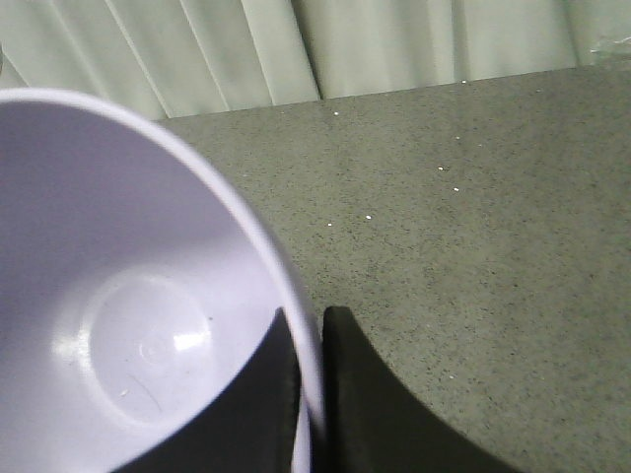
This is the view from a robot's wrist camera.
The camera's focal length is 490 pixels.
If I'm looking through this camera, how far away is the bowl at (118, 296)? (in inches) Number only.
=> 6.8
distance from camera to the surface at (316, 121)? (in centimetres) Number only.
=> 84.1
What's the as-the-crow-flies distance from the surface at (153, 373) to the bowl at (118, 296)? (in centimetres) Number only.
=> 3.0
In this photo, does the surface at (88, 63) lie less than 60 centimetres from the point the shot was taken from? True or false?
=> False.
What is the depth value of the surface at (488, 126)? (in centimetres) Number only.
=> 70.9
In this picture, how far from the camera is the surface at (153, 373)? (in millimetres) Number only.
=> 168
